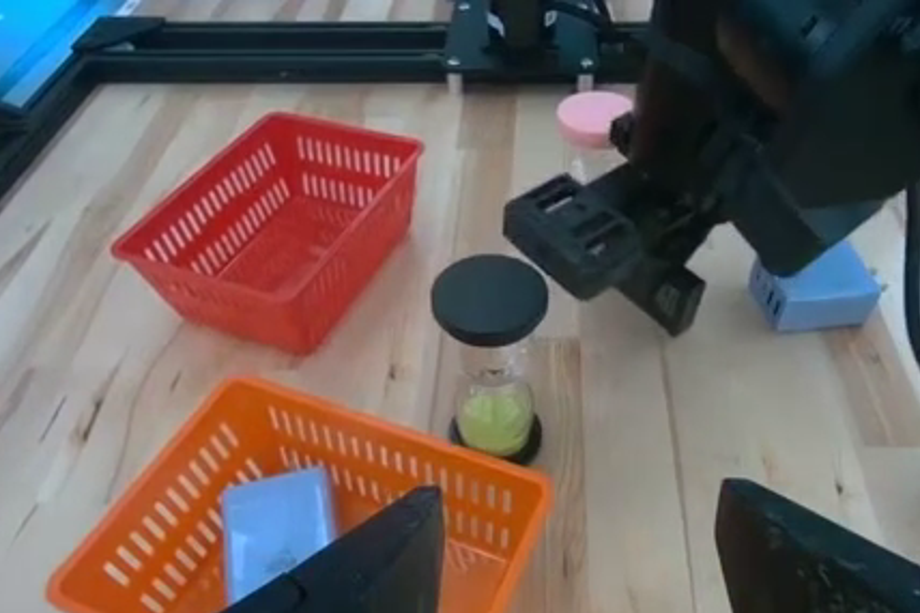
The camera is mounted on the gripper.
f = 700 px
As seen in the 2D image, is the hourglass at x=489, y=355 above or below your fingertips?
The hourglass at x=489, y=355 appears above the fingertips in the 2D image.
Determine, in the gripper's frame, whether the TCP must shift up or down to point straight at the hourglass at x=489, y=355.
It's down in the gripper's frame.
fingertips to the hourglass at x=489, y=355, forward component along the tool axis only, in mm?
Approx. 177 millimeters.
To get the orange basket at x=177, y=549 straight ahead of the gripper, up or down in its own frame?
Go down.
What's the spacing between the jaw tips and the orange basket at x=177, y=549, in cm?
About 24.3 centimeters straight-line.
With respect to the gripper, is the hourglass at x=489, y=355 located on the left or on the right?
Looks like left.
